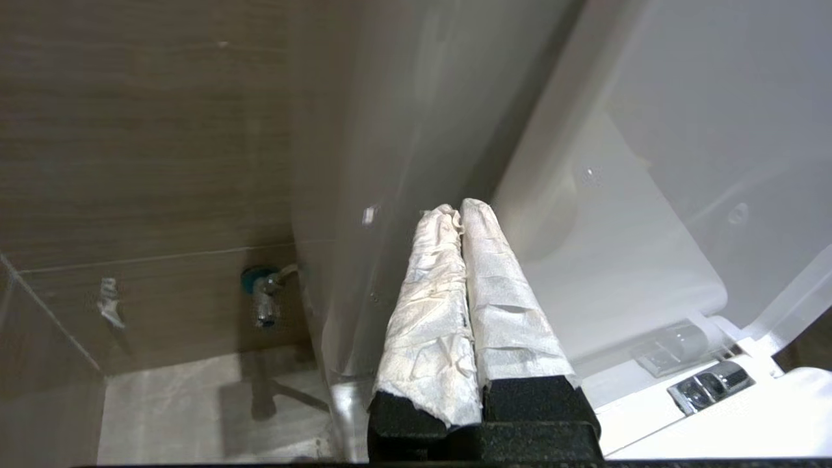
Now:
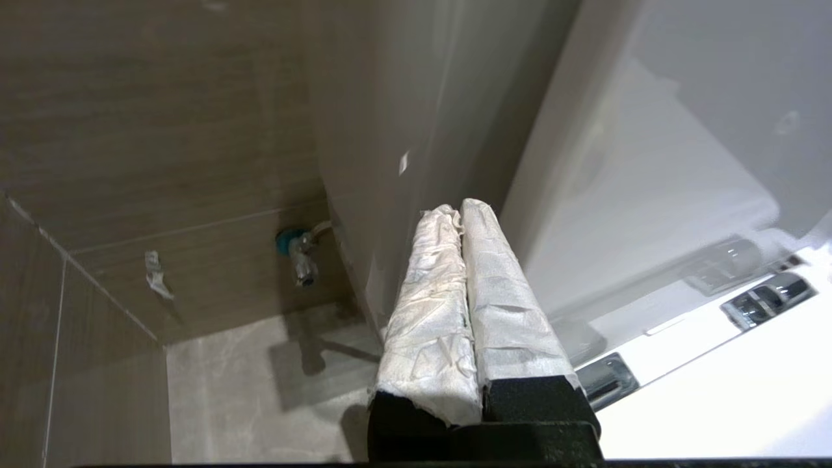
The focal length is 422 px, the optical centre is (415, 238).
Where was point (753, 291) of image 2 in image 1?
[697, 377]
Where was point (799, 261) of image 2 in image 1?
[741, 351]
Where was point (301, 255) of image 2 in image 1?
[265, 295]
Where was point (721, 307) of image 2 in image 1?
[668, 390]
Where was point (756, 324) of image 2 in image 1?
[698, 409]
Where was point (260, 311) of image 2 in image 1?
[216, 348]
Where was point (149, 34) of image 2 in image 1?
[142, 72]
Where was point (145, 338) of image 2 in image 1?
[86, 367]
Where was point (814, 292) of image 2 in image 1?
[752, 382]
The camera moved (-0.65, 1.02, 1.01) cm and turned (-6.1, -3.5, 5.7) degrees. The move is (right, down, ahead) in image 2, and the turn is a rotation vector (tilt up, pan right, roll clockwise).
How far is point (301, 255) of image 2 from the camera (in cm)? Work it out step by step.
Same point in image 1: (265, 295)
Lens distortion: small
With the camera's turn undone = (265, 295) rotated by (6.1, 3.5, -5.7) degrees = (299, 262)
Parallax in y = 262 − 255 = 7 px, too small to triangulate
Estimated depth ≈ 55.9 cm
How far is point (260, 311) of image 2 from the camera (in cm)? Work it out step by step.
Same point in image 1: (216, 348)
Lens distortion: small
With the camera's turn undone = (216, 348) rotated by (6.1, 3.5, -5.7) degrees = (260, 316)
Parallax in y = 316 − 311 = 5 px, too small to triangulate
Estimated depth ≈ 70.3 cm
